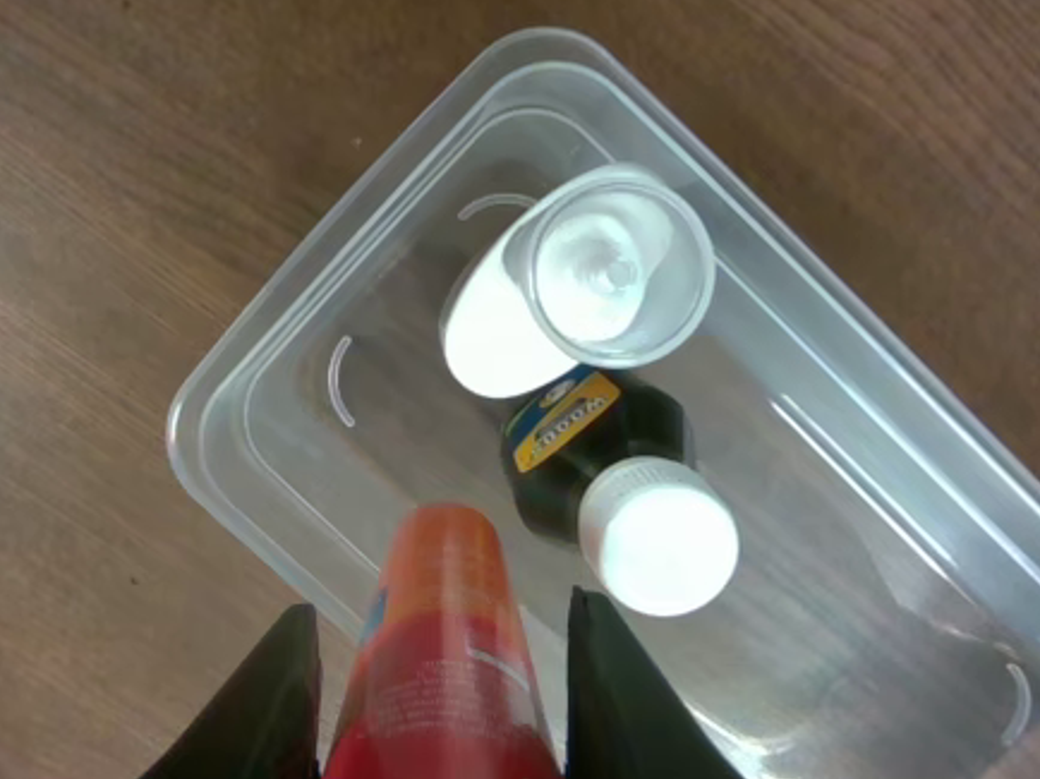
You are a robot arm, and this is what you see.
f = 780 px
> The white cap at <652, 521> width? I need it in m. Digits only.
0.028
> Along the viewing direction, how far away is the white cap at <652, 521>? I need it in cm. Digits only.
15.7
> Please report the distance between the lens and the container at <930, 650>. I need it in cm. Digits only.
28.5
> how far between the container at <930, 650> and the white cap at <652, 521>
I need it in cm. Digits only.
20.6
